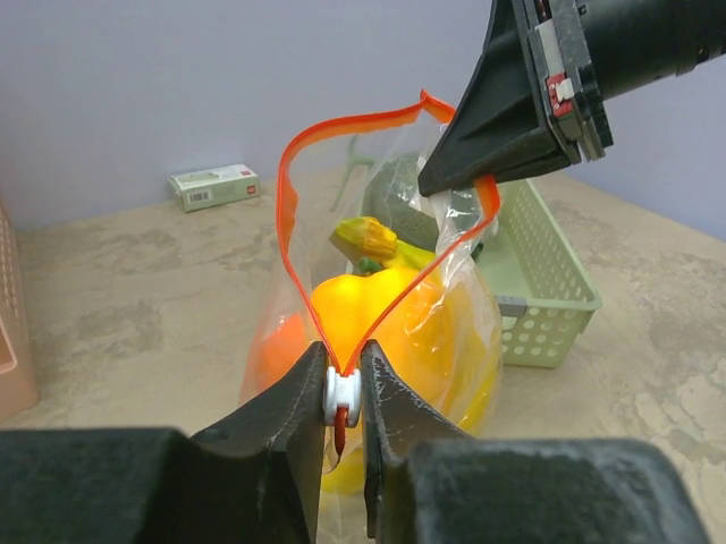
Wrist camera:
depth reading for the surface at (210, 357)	0.392 meters.
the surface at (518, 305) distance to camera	0.341 meters.
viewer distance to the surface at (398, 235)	0.282 meters.
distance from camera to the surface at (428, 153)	0.281 meters.
